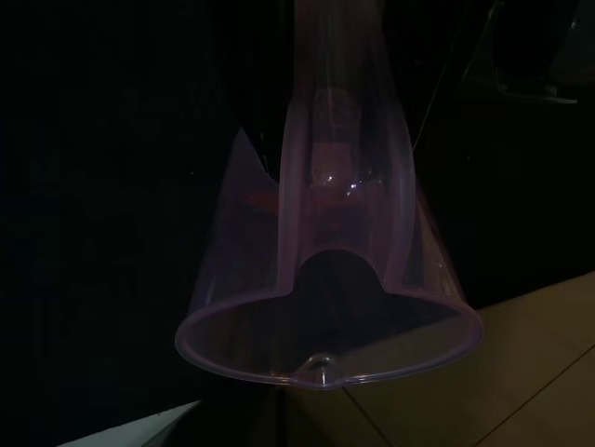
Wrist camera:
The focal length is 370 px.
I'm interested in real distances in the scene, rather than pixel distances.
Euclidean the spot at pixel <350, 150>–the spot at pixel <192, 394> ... 0.71 meters.
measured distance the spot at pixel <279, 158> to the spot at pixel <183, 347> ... 0.06 meters.
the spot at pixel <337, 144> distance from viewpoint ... 0.08 meters.
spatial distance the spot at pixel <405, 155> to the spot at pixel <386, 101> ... 0.01 meters.
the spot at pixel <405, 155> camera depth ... 0.07 meters.
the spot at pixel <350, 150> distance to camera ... 0.08 meters.
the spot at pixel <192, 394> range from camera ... 0.67 meters.
